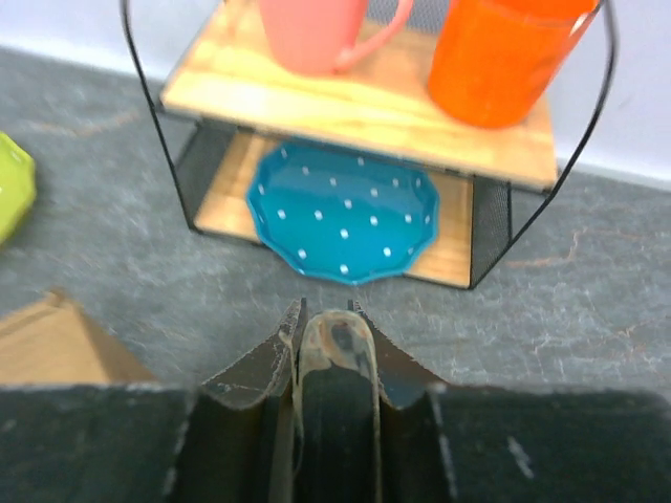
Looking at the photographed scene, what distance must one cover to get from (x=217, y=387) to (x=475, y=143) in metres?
0.275

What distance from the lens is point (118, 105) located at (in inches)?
20.23

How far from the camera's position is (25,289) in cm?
38.1

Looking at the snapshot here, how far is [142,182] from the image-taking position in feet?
1.496

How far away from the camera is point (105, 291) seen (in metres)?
0.388

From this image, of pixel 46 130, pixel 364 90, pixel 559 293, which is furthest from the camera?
pixel 46 130

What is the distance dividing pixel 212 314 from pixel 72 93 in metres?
0.363

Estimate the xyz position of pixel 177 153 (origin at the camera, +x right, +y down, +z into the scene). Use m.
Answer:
(-0.184, -0.117, 0.482)

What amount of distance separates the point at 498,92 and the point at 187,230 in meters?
0.319

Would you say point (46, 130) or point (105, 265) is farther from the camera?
point (46, 130)

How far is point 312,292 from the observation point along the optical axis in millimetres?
408

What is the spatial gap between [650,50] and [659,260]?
0.756 feet

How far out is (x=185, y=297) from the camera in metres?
0.393

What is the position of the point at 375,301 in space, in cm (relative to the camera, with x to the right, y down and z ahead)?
(4.2, 4.9, 40.9)

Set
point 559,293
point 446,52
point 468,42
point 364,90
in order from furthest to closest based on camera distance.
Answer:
point 559,293, point 364,90, point 446,52, point 468,42

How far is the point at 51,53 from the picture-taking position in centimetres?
54.7

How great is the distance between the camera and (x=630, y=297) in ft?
1.447

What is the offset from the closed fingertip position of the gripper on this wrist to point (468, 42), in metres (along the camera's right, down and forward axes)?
(0.087, -0.154, 0.109)

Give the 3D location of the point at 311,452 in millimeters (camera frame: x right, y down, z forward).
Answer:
(-4, 36, 74)

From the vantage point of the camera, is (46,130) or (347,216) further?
(46,130)

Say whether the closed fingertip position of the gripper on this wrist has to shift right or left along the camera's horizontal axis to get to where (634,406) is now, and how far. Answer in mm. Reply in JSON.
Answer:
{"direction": "right", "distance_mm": 27}

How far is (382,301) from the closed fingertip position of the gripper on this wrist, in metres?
0.267

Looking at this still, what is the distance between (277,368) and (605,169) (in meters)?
0.606

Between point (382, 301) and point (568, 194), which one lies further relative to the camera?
point (568, 194)

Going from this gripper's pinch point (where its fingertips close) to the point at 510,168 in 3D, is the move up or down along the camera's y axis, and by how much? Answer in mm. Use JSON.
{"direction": "up", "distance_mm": 80}

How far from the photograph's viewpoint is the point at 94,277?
0.394 meters

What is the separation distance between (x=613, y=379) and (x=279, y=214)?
14.39 inches
